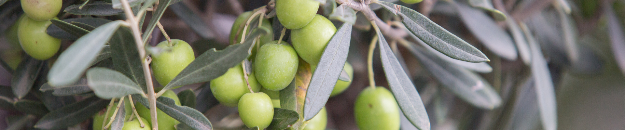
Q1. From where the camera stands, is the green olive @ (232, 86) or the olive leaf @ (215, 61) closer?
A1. That's the olive leaf.

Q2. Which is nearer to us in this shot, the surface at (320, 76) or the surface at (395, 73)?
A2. It looks like the surface at (320, 76) is nearer.

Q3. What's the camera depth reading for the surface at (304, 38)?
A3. I'd estimate 6.8 inches.

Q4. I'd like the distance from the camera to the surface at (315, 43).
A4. Roughly 6.7 inches.

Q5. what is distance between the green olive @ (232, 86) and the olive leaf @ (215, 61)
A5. Roughly 1.1 inches in a straight line.

